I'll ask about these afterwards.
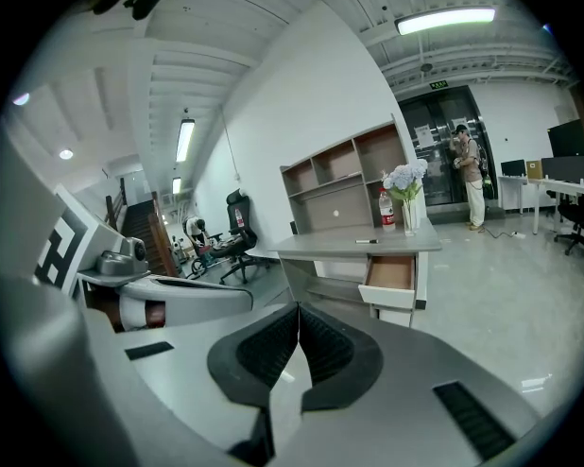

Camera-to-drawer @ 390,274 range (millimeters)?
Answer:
520 millimetres
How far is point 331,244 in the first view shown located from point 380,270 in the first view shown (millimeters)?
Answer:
280 millimetres
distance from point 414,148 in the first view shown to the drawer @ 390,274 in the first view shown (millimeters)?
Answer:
711 millimetres
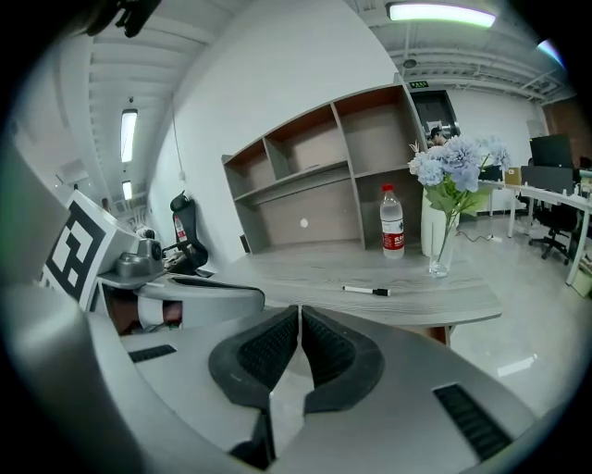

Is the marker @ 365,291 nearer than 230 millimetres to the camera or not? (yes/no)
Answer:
no
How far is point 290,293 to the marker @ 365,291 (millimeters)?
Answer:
198 millimetres
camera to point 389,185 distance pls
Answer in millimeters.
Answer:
330 millimetres
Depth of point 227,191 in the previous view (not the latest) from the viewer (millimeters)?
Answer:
2255 millimetres
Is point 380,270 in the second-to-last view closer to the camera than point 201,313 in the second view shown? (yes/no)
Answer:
no
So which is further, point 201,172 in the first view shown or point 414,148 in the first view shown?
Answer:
point 201,172 in the first view shown
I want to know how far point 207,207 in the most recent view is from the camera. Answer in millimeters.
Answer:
1161 millimetres
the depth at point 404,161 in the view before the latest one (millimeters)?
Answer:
624 millimetres
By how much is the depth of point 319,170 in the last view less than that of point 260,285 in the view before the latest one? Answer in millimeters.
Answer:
974 millimetres
